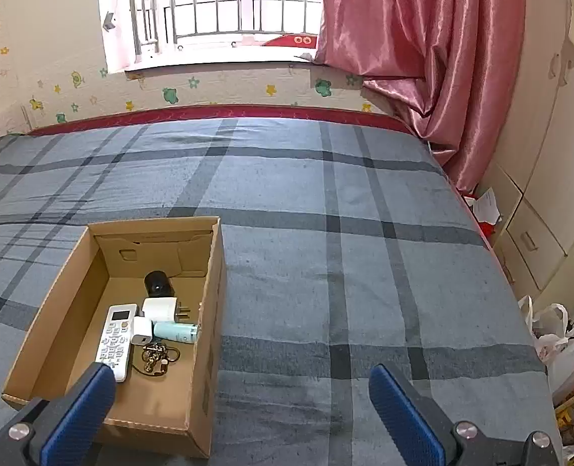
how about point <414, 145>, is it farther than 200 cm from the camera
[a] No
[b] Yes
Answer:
a
